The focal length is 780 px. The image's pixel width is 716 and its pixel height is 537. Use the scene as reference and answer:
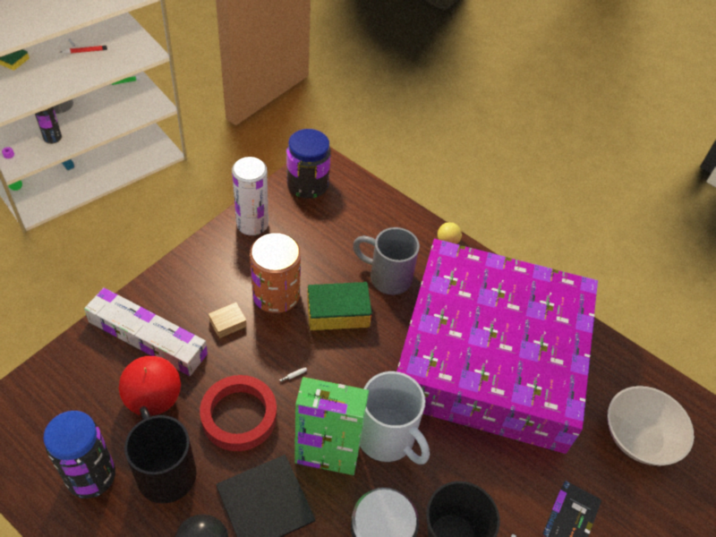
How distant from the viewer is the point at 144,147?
8.449 ft

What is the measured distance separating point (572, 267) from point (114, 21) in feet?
5.168

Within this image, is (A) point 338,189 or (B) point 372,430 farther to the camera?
(A) point 338,189

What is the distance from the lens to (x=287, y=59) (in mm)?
2707

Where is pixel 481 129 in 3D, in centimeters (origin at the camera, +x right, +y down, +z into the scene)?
(43.6, -49.3, 276.4)

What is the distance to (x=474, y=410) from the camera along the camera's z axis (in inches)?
41.98

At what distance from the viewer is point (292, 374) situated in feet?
3.704

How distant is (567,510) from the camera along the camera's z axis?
3.413 ft

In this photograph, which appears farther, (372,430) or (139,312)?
(139,312)

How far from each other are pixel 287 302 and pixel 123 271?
124.1 cm

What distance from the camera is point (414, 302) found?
4.039 feet

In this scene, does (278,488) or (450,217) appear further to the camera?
(450,217)

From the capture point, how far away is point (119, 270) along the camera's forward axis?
2280 mm

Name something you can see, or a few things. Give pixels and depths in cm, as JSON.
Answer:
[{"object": "jar", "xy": [308, 163], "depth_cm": 127.9}, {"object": "bowl", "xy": [650, 426], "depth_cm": 112.2}, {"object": "tile", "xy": [266, 500], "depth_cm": 101.3}, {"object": "box", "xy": [328, 425], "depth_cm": 94.7}]

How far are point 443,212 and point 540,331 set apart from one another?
141.7 centimetres

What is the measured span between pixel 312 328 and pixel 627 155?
192.1 cm

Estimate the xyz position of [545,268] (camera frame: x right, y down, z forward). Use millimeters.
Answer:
(286, 1, 1190)

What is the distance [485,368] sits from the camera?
1.075 m
